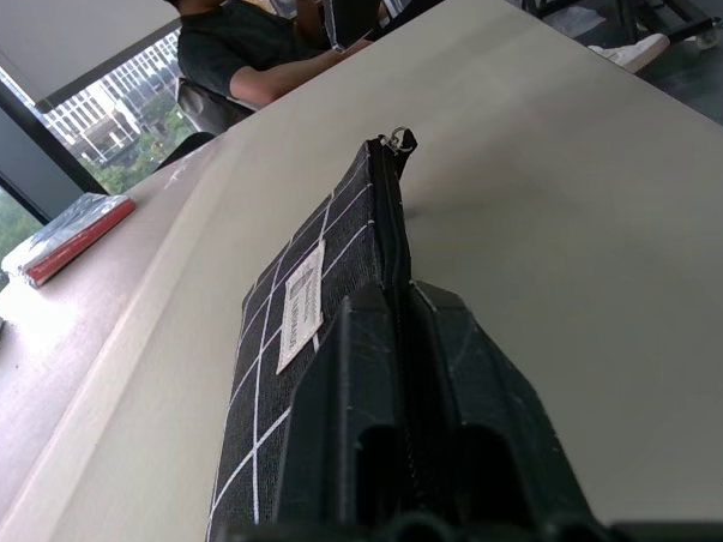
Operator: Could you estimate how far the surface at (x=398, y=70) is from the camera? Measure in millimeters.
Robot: 443 millimeters
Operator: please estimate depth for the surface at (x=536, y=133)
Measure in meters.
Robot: 0.241 meters
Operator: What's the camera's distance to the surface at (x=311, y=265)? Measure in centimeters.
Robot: 16.6 centimeters
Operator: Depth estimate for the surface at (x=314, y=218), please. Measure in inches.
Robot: 7.4 inches
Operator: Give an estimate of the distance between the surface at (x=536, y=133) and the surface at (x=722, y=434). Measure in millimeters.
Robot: 170 millimeters
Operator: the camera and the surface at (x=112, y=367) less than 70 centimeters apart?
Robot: yes
